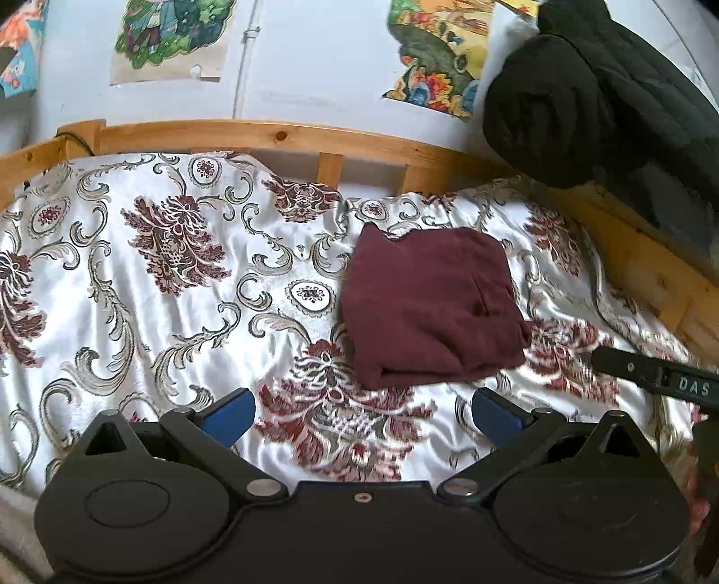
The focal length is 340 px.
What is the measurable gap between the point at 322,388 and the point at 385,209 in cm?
43.4

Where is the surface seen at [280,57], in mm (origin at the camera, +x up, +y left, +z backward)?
(520, 170, -531)

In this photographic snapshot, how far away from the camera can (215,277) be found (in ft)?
1.288

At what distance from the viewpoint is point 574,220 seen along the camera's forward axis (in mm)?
602

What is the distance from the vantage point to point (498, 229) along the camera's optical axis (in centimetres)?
57.4

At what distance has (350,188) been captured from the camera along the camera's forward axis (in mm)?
677

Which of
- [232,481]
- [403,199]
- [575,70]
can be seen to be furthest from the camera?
[403,199]

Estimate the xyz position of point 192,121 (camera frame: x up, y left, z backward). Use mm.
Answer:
(358, 324, -501)

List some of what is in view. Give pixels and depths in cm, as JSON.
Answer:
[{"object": "folded dark maroon garment", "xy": [427, 305], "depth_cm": 42.1}, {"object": "white floral bedspread", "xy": [157, 292], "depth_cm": 31.6}, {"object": "wooden bed rail", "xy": [279, 134], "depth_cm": 56.5}]

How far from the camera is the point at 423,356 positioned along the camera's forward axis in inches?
12.96

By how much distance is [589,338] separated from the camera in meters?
0.395

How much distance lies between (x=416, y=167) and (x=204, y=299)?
0.524 m

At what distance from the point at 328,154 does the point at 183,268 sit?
1.256 ft

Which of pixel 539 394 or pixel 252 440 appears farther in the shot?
pixel 539 394

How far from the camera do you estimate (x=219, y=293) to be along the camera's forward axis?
372 mm

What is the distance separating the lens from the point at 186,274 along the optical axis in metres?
0.370

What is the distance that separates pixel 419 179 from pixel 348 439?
1.957 feet
